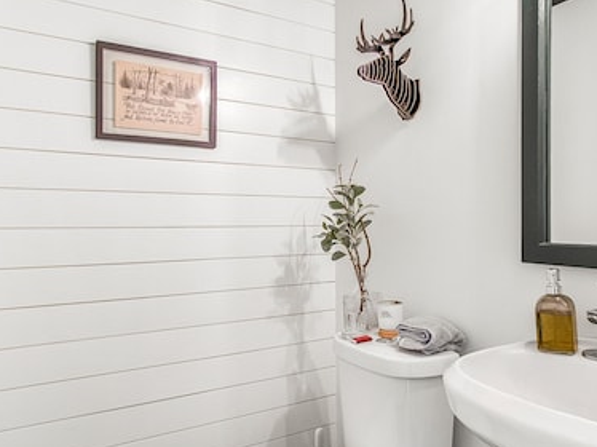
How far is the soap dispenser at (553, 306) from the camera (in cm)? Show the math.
Endpoints: (553, 267), (556, 354)
True size ~ 20.3 cm
Size in the image = sqrt((556 - 553)**2 + (354 - 267)**2) = 87 px
Focal length ~ 490 px
Distance from the camera = focal length * true size / size in the image = 490 * 20.3 / 87 = 114.3 cm
